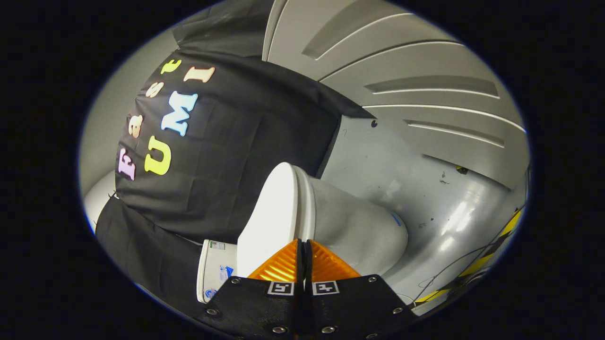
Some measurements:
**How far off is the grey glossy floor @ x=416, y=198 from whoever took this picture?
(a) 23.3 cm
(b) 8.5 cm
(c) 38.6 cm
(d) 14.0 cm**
(c) 38.6 cm

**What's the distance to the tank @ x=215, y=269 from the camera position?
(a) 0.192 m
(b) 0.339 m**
(b) 0.339 m

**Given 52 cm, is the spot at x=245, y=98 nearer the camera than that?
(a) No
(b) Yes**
(a) No

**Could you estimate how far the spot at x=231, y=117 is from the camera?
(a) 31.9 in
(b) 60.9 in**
(a) 31.9 in

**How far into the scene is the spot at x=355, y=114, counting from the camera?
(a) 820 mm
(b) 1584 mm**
(a) 820 mm

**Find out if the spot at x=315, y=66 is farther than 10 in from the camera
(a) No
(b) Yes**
(a) No

